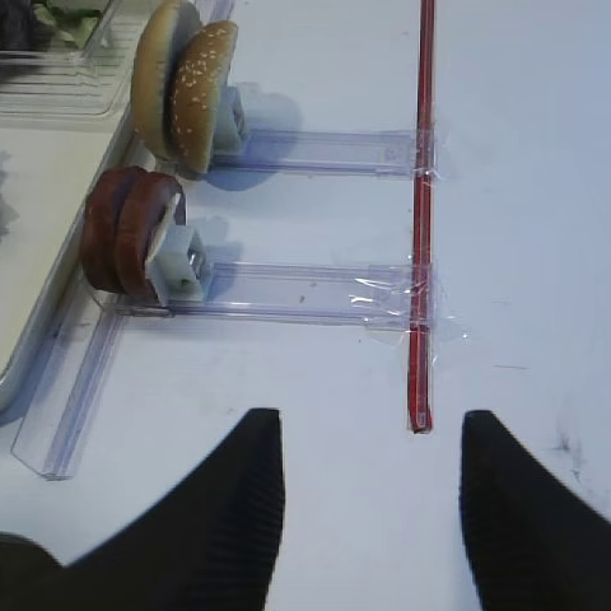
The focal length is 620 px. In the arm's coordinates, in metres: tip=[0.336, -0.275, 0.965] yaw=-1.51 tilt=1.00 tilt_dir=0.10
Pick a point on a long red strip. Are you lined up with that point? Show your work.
Long red strip: pixel (420, 217)
Where the gripper would land if lowered vertically: (391, 606)
Gap right in the image ≈ 0.021 m
Gap up in the image ≈ 0.212 m
Image right, in the arm's axes = (cos(yaw), sin(yaw)) = (cos(-1.51), sin(-1.51)) = (0.061, -0.998)
Image up, in the arm's axes = (-sin(yaw), cos(yaw)) = (0.998, 0.061)
Move = gap right × image right + gap up × image up = 0.021 × (0.061, -0.998) + 0.212 × (0.998, 0.061) = (0.213, -0.008) m
Goal = tip + move = (0.336, -0.275) + (0.213, -0.008) = (0.549, -0.283) m
Distance to move = √(0.213² + (-0.008)²) = 0.213 m
Lined up (within 0.02 m)? 0.213 ≥ 0.02, so no
